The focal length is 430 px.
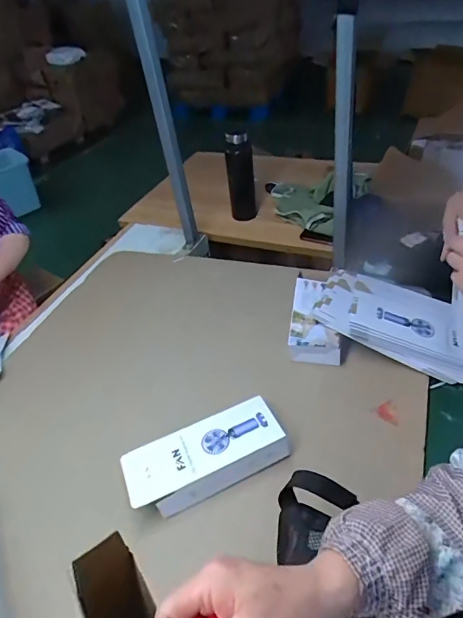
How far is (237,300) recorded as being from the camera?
3.818ft

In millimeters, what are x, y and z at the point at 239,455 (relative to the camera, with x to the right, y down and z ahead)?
(12, 231, 670)

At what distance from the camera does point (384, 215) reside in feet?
3.31

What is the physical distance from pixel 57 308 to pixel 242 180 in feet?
2.07

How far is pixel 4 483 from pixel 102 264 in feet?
1.91

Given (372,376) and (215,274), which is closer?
(372,376)

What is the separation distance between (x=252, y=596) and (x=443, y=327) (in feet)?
2.19

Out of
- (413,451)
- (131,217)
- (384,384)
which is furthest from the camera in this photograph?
(131,217)

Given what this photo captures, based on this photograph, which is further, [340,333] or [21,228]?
[21,228]

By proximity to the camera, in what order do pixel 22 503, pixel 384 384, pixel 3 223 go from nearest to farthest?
pixel 384 384, pixel 22 503, pixel 3 223

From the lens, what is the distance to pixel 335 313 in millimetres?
832

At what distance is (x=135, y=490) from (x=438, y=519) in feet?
1.45

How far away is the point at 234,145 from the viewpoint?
3.839 feet

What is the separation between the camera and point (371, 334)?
797 mm

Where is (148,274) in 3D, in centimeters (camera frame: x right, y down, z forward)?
(-23.2, -9.8, 119.2)

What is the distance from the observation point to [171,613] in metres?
0.28

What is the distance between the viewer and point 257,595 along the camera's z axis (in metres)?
0.28

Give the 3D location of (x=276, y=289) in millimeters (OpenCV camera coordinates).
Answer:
(117, -51, 1108)

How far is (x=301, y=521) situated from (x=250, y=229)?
2.921 feet

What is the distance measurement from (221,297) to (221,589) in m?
0.92

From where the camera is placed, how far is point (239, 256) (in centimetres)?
126.6

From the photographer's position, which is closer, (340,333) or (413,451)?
(413,451)

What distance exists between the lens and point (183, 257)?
116.4cm
